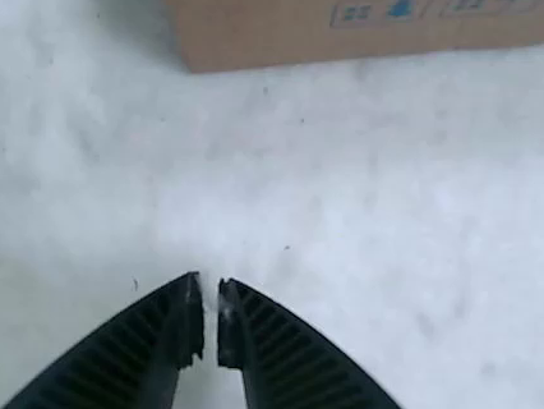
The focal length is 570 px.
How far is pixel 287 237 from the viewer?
5.50 inches

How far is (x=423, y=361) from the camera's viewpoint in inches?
5.35

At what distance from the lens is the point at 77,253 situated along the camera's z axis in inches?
5.41

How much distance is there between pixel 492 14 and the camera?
0.414ft

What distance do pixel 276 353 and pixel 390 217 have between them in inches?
1.97

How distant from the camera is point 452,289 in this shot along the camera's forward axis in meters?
0.14

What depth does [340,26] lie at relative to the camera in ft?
0.41

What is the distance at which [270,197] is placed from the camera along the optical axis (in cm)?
14.1

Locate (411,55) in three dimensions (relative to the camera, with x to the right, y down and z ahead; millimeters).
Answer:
(34, -37, 146)

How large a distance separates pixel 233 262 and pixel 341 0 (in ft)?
0.21

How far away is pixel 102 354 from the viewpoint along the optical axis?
0.10 metres

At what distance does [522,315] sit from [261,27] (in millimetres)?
88

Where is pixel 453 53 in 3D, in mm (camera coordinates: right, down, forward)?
(45, -37, 146)

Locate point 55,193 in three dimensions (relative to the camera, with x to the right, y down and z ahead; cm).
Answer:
(-5.4, -0.3, 14.1)

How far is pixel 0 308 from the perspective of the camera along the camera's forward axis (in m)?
0.14

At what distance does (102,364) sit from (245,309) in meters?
0.03

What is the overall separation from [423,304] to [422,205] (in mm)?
24

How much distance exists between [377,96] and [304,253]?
4.3 cm
